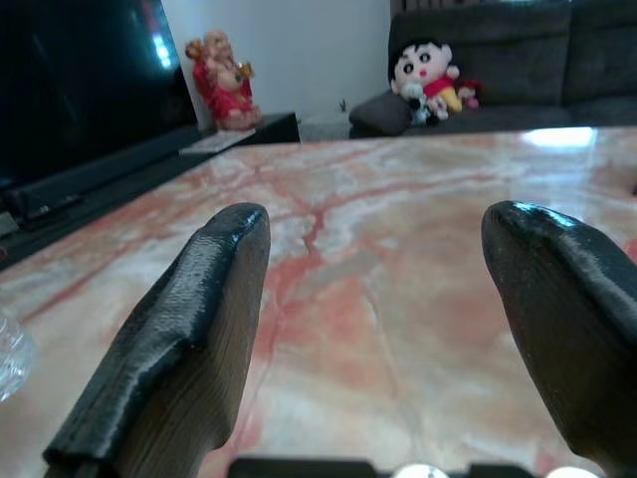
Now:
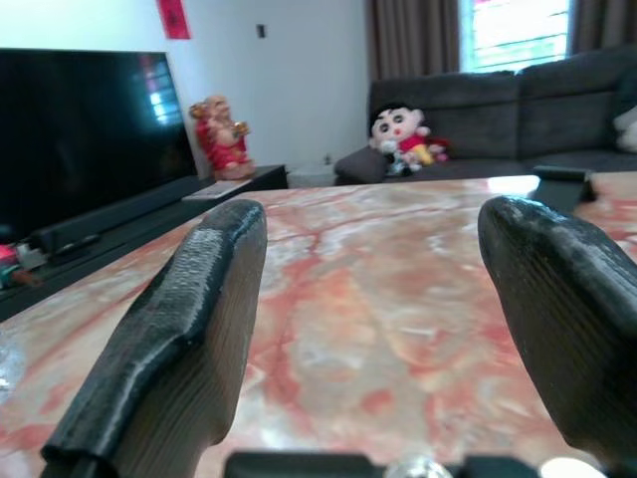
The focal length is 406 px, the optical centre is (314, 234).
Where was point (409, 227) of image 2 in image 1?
[452, 207]
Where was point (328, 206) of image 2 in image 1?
[338, 169]
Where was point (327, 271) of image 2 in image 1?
[330, 282]
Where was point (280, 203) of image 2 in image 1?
[276, 164]
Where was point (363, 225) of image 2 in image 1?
[385, 201]
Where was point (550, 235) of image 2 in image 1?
on the gripper
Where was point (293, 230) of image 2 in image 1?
[286, 206]
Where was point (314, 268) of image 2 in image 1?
[310, 275]
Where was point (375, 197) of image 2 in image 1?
[401, 157]
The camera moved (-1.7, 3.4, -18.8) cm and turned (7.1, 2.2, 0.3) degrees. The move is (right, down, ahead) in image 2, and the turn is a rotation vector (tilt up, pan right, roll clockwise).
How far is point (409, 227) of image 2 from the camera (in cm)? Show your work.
In image 1: (452, 207)
Lens distortion: small
Without the rotation = (452, 207) rotated by (-7.1, -2.2, -0.3) degrees = (435, 257)
Parallax in y = 257 - 227 = 30 px
Pixels from centre = 257 - 234 = 23 px
Depth = (focal length * move down - pixels from centre * move ahead) / parallax = (406 * 3.4 - 23 * (-18.8)) / 30 = (1380.4 - (-432.4)) / 30 = 1812.8 / 30 = 60.4 cm
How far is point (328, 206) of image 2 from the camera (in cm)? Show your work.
In image 1: (338, 169)
Lens distortion: small
Without the rotation = (338, 169) rotated by (-7.1, -2.2, -0.3) degrees = (322, 220)
Parallax in y = 220 - 206 = 14 px
Pixels from centre = 220 - 234 = -14 px
Depth = (focal length * move down - pixels from centre * move ahead) / parallax = (406 * 3.4 - (-14) * (-18.8)) / 14 = (1380.4 - 263.2) / 14 = 1117.2 / 14 = 79.8 cm
